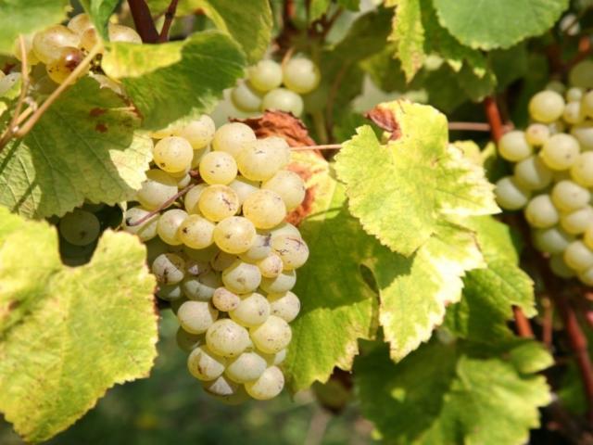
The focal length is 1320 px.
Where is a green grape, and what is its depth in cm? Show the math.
Position in the image: (264, 158)
Edge pixels: (239, 171), (287, 146)
Span in pixels = sqrt((287 - 239)**2 + (171 - 146)**2) = 54 px
Actual span ~ 1.9 cm
Distance from the camera = focal length * actual span / span in pixels = 1320 * 1.9 / 54 = 46.4 cm
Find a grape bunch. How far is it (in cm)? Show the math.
Position in the image: (224, 249)
Edge pixels: (205, 116), (246, 397)
Span in pixels = sqrt((246 - 205)**2 + (397 - 116)**2) = 284 px
Actual span ~ 10.0 cm
Distance from the camera = focal length * actual span / span in pixels = 1320 * 10.0 / 284 = 46.5 cm
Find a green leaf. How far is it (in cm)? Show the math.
Position in the image: (410, 179)
Edge pixels: (341, 149), (493, 212)
Span in pixels = sqrt((493 - 341)**2 + (212 - 149)**2) = 165 px
Actual span ~ 6.1 cm
Distance from the camera = focal length * actual span / span in pixels = 1320 * 6.1 / 165 = 48.8 cm
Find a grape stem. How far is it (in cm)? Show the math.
Position in the image: (162, 206)
Edge pixels: (128, 226), (196, 184)
Span in pixels = sqrt((196 - 128)**2 + (226 - 184)**2) = 80 px
Actual span ~ 2.8 cm
Distance from the camera = focal length * actual span / span in pixels = 1320 * 2.8 / 80 = 46.2 cm
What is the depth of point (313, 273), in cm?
50.9
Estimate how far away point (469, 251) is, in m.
0.506
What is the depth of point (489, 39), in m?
0.554
